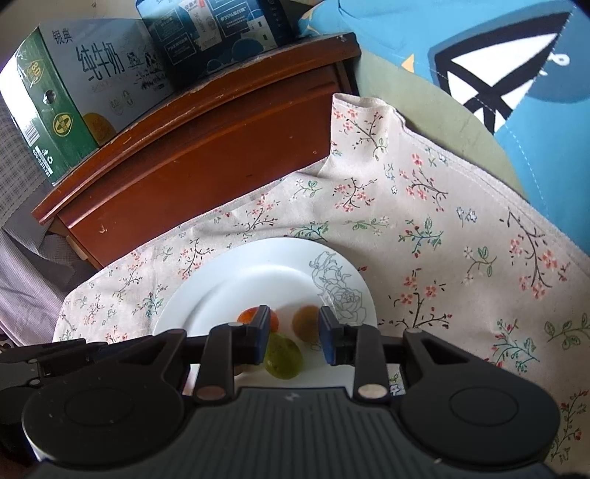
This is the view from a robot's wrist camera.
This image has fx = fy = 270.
Can you tell how far pixel (314, 275) is from the camera?
Options: 9.2 cm | 23.3 cm | 14.6 cm | 5.7 cm

23.3 cm

Depth of pixel (474, 312) from the viewer?
Options: 16.4 cm | 3.2 cm | 5.6 cm | 9.6 cm

16.4 cm

Quick one: depth of pixel (64, 316)?
Options: 34.8 cm | 73.7 cm

34.8 cm

Need depth of pixel (71, 364) from the camera.
Options: 6.9 cm | 14.1 cm

14.1 cm

